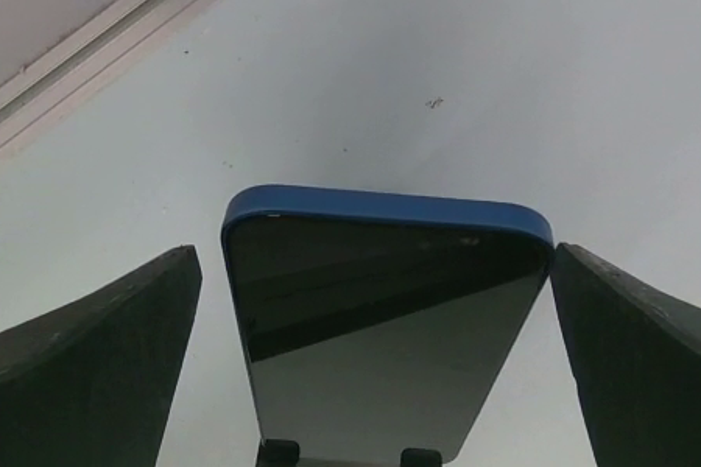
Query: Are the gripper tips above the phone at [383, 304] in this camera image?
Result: yes
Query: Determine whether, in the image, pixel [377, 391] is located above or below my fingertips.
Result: below
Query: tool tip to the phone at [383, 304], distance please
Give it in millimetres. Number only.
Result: 14
